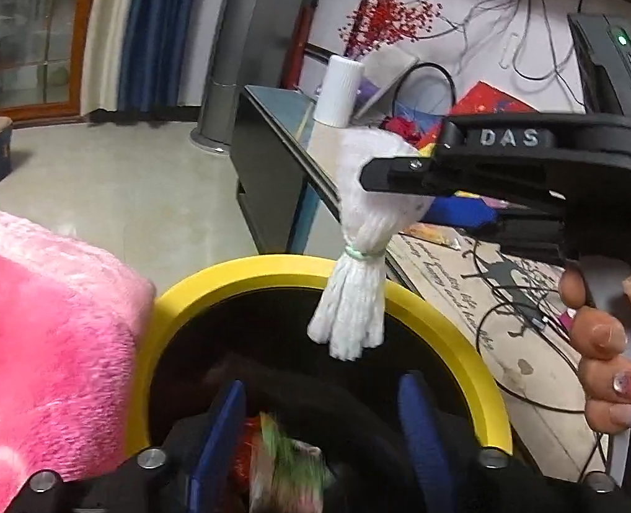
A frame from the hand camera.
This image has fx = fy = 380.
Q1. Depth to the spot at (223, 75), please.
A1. I'd estimate 160.9 cm.

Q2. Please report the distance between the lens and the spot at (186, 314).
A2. Roughly 26.3 cm from the viewpoint.

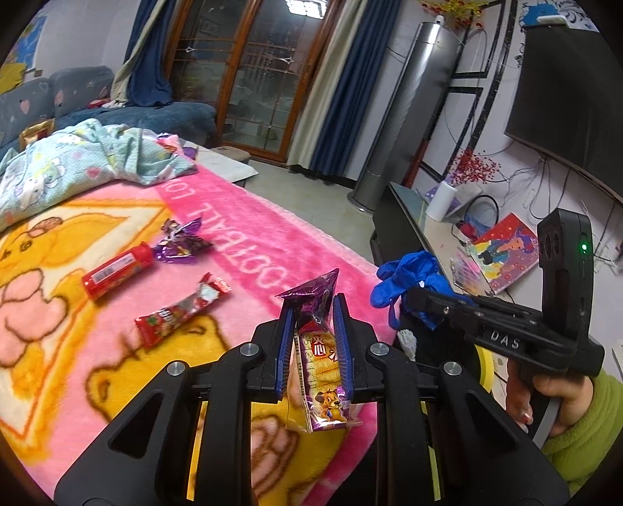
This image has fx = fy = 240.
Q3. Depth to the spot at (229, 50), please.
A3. I'd estimate 169.4 cm.

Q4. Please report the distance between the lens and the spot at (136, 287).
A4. Roughly 21.4 cm from the viewpoint.

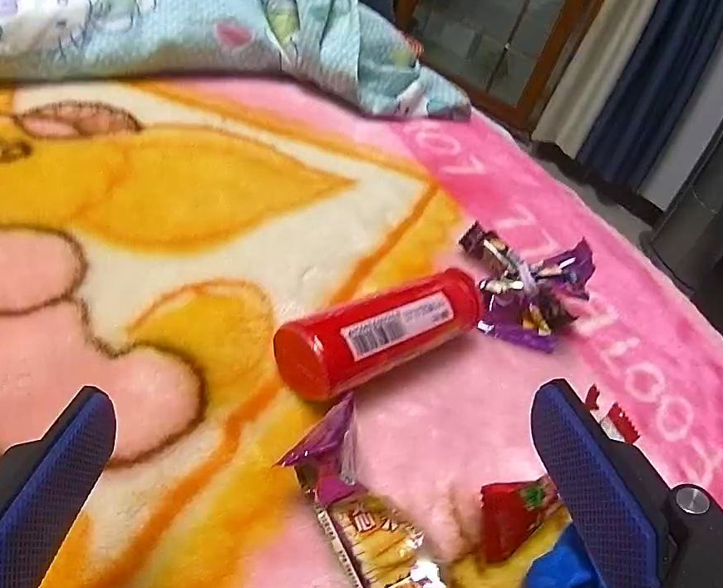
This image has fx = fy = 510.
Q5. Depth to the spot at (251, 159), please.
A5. I'd estimate 29.4 cm.

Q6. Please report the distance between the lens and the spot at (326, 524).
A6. Roughly 15.0 cm from the viewpoint.

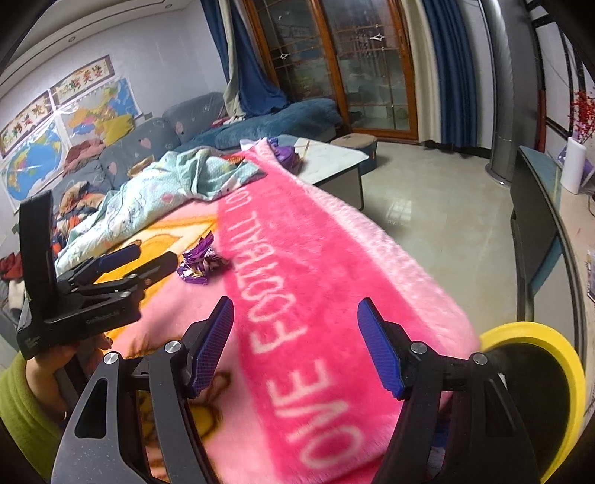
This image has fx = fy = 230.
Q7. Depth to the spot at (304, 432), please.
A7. I'd estimate 12.5 cm.

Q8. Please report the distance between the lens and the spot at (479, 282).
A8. Roughly 70.4 cm from the viewpoint.

